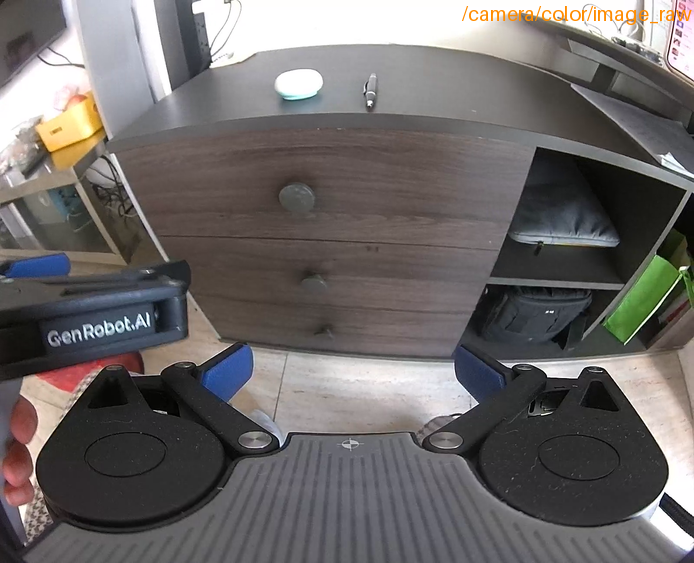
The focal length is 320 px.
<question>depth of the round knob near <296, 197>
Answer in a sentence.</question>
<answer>The picture puts the round knob near <296, 197> at a depth of 377 mm.</answer>
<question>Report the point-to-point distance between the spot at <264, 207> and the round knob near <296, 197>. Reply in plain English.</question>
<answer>Straight-line distance, the spot at <264, 207> to the round knob near <296, 197>: 64 mm.</answer>
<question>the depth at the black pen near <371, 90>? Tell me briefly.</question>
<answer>The depth of the black pen near <371, 90> is 339 mm.</answer>
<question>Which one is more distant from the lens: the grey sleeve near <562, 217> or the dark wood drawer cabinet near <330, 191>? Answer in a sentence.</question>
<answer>Seen from the camera, of the grey sleeve near <562, 217> and the dark wood drawer cabinet near <330, 191> the further one is the grey sleeve.</answer>
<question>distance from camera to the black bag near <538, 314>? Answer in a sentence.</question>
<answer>The black bag near <538, 314> has a depth from the camera of 598 mm.</answer>
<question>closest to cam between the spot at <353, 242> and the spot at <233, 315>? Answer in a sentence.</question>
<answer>In the comparison between the spot at <353, 242> and the spot at <233, 315>, the closer to the camera is the spot at <353, 242>.</answer>
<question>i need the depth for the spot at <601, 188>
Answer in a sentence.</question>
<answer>The distance between the lens and the spot at <601, 188> is 554 mm.</answer>
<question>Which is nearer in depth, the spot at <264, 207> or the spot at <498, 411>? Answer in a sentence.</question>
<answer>Comparing how far the spot at <264, 207> and the spot at <498, 411> are from the camera, the nearer is the spot at <498, 411>.</answer>
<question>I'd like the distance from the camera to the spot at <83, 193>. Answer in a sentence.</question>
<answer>From where the picture was taken, the spot at <83, 193> is about 577 mm away.</answer>
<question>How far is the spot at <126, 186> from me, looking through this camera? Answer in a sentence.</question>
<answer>From the viewpoint of this photo, the spot at <126, 186> is 395 mm away.</answer>
